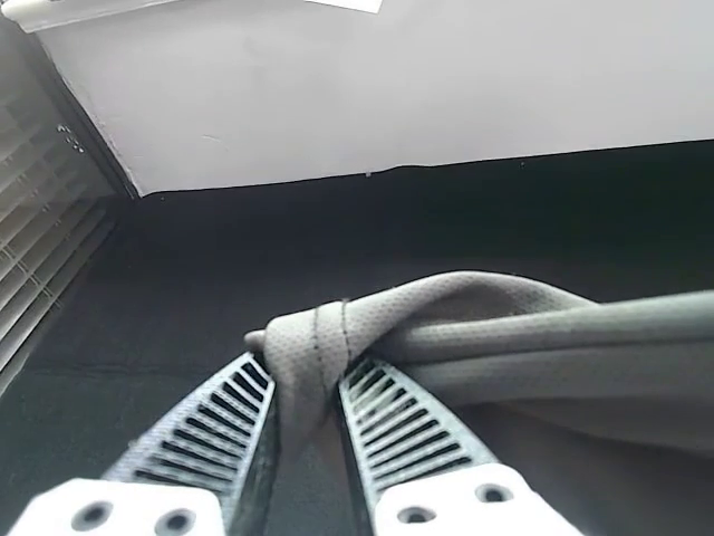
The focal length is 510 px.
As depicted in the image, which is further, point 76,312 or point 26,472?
point 76,312

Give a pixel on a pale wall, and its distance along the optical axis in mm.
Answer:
[391, 91], 606 mm

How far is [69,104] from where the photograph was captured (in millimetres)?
689

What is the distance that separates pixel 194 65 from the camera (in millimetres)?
622

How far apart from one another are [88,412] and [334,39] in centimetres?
47.6

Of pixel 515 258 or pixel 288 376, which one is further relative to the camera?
pixel 515 258

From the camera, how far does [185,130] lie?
2.279 ft

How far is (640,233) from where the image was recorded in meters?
0.546

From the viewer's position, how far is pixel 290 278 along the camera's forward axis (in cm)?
61.2

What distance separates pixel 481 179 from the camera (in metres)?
0.685

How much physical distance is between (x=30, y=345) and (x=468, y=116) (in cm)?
60.3

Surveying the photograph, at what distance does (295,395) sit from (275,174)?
636 mm

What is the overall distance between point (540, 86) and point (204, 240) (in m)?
0.475

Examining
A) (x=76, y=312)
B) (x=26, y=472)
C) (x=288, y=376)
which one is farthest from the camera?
(x=76, y=312)

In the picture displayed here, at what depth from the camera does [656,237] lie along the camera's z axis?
53.8 cm

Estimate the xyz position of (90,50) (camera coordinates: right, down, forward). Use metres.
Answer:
(-0.314, -0.259, 0.629)

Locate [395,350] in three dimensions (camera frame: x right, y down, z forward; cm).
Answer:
(1.3, 2.3, 12.9)

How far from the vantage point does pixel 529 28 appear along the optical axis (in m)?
0.530
